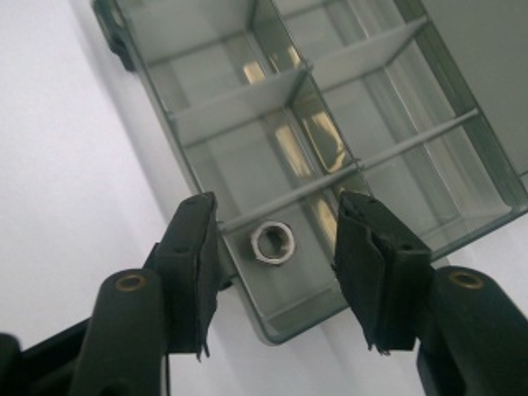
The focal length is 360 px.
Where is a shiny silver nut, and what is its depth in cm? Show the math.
Pixel: (273, 241)
Opposite edges: (251, 243), (294, 243)
Size in pixels = 294 − 251 = 43 px
Physical size ≈ 2.0 cm
Distance = focal length × physical size ÷ size in pixels = 360 × 2.0 ÷ 43 = 16.7 cm
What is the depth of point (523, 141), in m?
0.197
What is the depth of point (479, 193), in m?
0.192
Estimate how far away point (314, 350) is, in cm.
17.5
